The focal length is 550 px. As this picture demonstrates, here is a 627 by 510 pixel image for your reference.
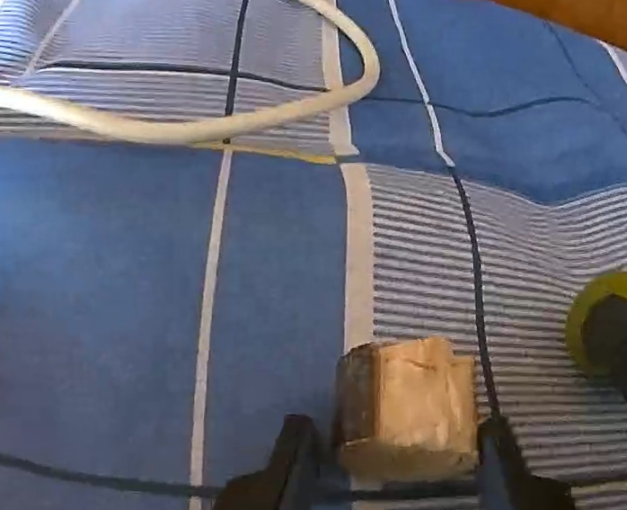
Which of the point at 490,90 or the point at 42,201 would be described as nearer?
the point at 42,201

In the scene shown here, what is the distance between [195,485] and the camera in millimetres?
115

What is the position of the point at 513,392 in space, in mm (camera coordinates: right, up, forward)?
(54, -37, 140)

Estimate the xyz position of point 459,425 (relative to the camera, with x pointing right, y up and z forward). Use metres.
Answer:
(0.030, -0.035, 0.107)

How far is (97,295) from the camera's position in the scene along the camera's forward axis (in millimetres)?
137

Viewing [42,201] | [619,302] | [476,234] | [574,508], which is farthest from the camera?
[476,234]

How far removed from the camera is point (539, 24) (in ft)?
0.894

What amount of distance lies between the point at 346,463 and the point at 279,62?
6.32 inches

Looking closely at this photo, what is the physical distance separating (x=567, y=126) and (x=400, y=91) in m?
0.072

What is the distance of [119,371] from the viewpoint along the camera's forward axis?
5.04 inches

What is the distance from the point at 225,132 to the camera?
0.163 m

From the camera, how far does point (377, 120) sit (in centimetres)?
20.5

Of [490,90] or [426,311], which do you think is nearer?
[426,311]

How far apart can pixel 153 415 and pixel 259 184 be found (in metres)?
0.072

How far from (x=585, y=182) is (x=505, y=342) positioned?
8.4 centimetres

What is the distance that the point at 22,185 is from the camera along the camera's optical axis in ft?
0.474

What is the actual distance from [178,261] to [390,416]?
0.235 ft

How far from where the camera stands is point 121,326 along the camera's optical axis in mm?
134

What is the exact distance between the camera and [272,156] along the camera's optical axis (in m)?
0.170

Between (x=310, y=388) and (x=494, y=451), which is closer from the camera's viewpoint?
(x=494, y=451)

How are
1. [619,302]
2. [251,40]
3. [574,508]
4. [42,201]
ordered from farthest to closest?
[251,40], [42,201], [619,302], [574,508]

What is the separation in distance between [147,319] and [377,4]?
0.207 m

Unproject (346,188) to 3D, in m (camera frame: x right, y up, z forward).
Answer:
(0.010, 0.020, 0.167)
